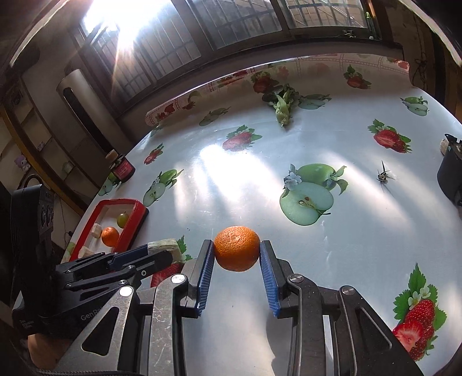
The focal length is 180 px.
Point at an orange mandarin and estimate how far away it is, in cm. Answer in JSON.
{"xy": [237, 252], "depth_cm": 11.5}
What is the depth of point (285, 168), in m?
0.227
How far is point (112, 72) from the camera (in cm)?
132.2
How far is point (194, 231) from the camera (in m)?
0.217
